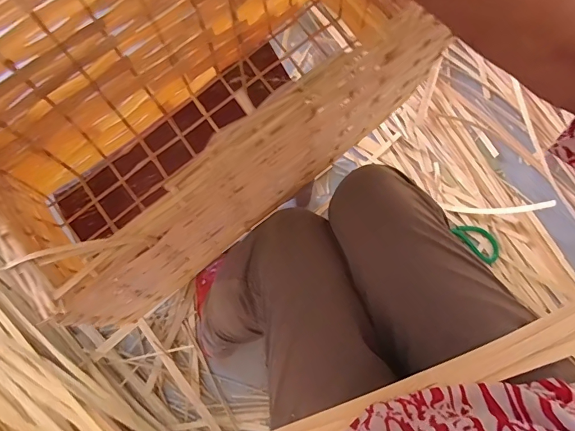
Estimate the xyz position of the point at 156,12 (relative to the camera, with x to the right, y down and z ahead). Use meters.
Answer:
(-0.121, -0.189, 0.388)

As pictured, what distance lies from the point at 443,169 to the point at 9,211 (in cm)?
78.4

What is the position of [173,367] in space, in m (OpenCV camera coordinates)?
(-0.212, 0.283, 0.779)

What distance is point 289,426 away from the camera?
0.391m

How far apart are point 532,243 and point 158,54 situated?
801mm

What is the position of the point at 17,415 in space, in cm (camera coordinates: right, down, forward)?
(-49.3, 36.5, 76.5)

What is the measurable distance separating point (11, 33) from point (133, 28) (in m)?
0.112

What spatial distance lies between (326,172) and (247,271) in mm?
471

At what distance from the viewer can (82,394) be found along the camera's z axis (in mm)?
747

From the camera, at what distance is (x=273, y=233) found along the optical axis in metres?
0.442

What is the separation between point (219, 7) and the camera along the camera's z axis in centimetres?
43.7

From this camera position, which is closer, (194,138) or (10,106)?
(10,106)

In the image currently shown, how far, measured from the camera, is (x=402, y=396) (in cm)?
36.3

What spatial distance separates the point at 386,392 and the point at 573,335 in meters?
0.187

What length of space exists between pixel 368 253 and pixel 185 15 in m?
0.297

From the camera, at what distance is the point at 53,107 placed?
0.396m

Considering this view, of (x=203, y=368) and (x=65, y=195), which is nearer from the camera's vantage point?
(x=65, y=195)

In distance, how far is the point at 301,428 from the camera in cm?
38.6

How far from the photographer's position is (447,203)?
2.899 feet

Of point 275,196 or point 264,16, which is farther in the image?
point 264,16

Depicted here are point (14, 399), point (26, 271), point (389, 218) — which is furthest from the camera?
point (14, 399)

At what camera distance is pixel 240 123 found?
300 millimetres

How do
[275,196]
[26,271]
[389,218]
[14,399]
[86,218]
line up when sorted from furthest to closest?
[14,399], [86,218], [275,196], [389,218], [26,271]
